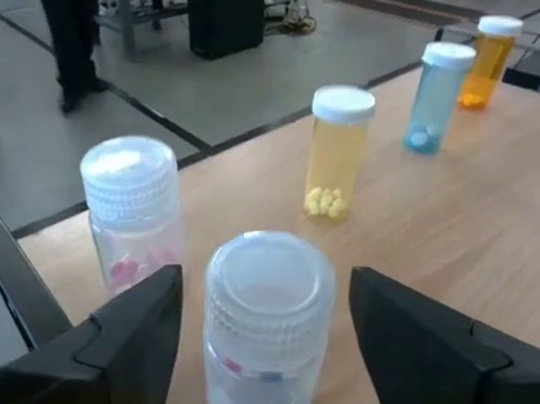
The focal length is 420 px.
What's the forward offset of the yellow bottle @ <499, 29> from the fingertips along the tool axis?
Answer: 21.3 cm
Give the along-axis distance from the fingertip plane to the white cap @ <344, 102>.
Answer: 8.7 cm
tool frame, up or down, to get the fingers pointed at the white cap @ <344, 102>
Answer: up
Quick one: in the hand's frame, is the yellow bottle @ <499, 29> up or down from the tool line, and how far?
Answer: 7.8 cm up
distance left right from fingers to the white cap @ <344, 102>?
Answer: 3.5 cm right
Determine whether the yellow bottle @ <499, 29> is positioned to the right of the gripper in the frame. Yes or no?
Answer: yes
